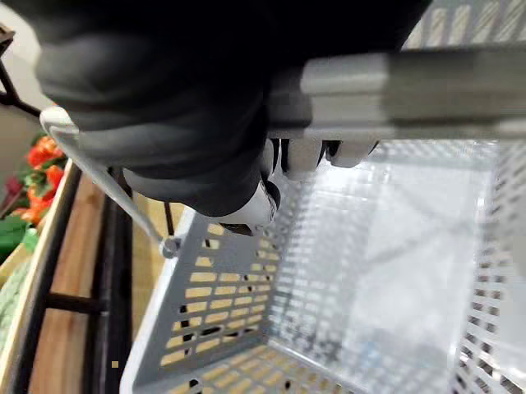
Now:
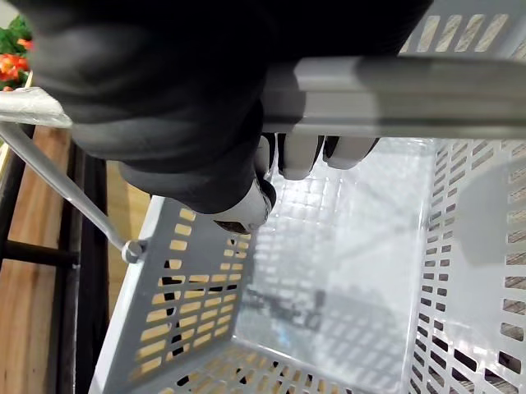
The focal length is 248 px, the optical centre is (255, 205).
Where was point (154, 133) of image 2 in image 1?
on the gripper
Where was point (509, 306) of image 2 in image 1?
out of view
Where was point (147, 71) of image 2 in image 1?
on the gripper
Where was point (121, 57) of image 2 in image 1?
on the gripper
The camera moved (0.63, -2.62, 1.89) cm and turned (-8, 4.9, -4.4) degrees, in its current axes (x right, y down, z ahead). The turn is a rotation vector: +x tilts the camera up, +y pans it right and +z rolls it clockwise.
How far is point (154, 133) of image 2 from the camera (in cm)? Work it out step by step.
Match in image 1: it moves with the camera, so can't triangulate
Depth by eye ≈ 5.1 cm
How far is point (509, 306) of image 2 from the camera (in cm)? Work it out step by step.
Match in image 1: out of view, so can't triangulate
Depth by eye ≈ 20.1 cm
